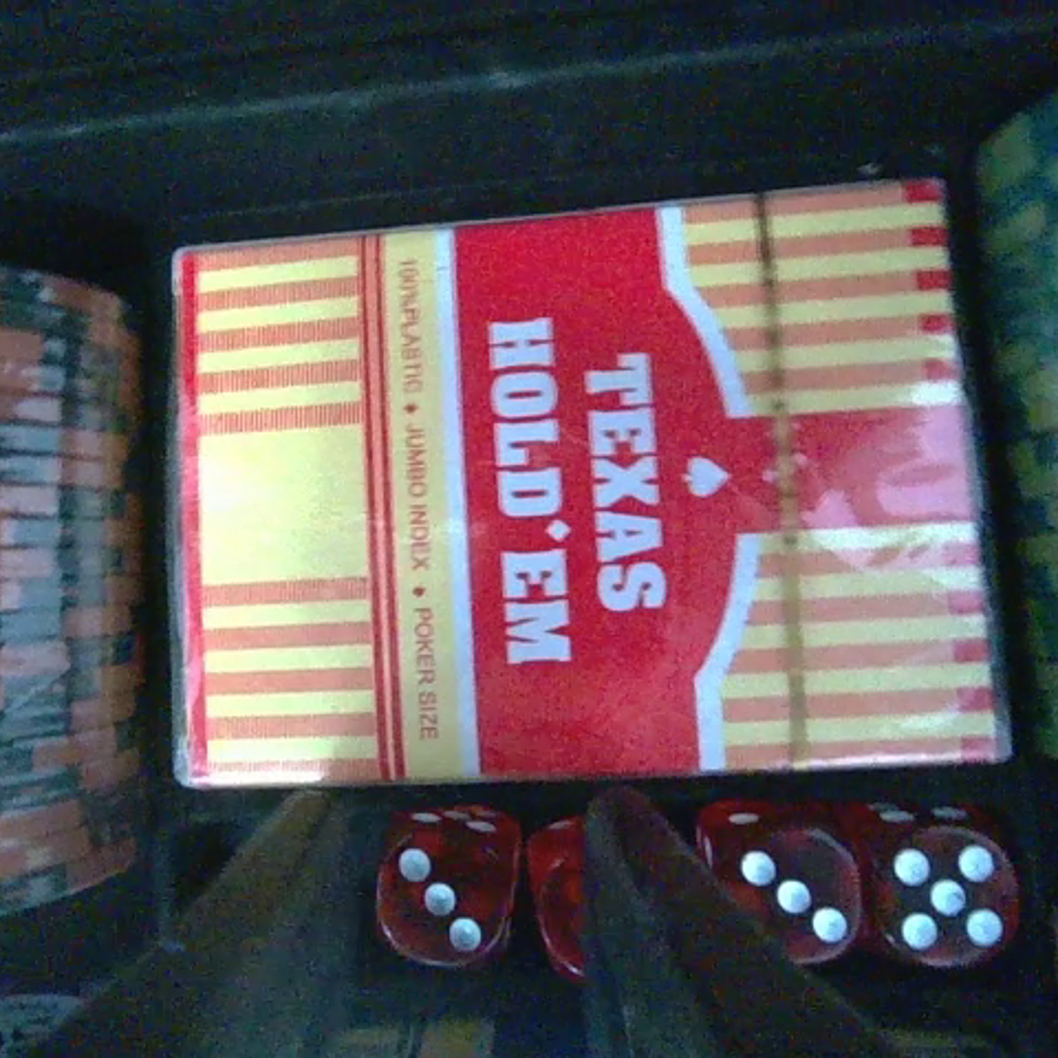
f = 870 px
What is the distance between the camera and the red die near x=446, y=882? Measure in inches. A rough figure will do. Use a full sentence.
Measured from the camera, the red die near x=446, y=882 is 4 inches away.

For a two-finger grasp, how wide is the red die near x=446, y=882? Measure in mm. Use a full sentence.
The true width of the red die near x=446, y=882 is 16 millimetres.

